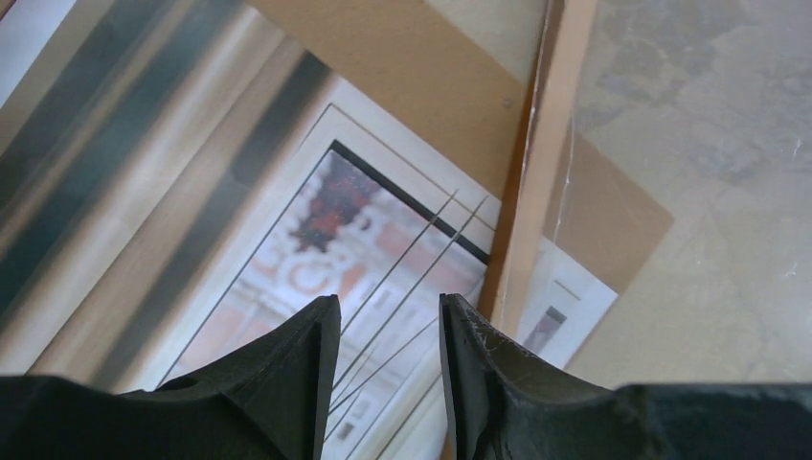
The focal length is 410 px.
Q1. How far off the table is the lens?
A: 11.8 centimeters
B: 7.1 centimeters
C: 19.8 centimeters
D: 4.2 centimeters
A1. C

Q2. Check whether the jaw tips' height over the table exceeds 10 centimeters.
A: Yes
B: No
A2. B

